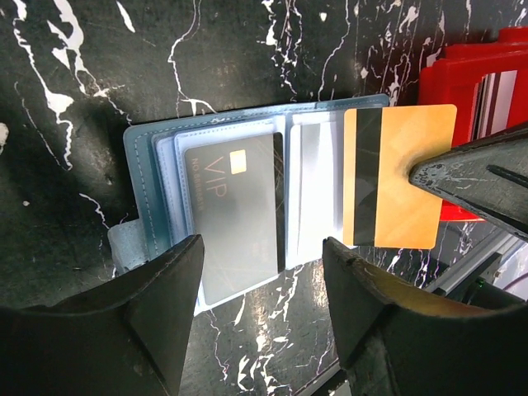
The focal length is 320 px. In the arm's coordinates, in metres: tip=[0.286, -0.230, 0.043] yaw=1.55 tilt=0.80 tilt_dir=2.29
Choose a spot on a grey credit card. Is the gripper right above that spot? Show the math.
Grey credit card: at (235, 177)
Going straight down, the gripper lands at: (235, 226)
Gap right in the image ≈ 0.000 m
Gap up in the image ≈ 0.026 m
Image right, in the arm's axes = (cos(yaw), sin(yaw)) = (cos(1.55), sin(1.55)) = (0.021, 1.000)
Image up, in the arm's axes = (-sin(yaw), cos(yaw)) = (-1.000, 0.021)
Move = gap right × image right + gap up × image up = 0.000 × (0.021, 1.000) + 0.026 × (-1.000, 0.021) = (-0.026, 0.001) m
New position = tip + move = (0.286, -0.230) + (-0.026, 0.001) = (0.260, -0.229) m
Distance to move = √((-0.026)² + 0.001²) = 0.026 m
Lined up (within 0.02 m)? 0.026 ≥ 0.02, so no
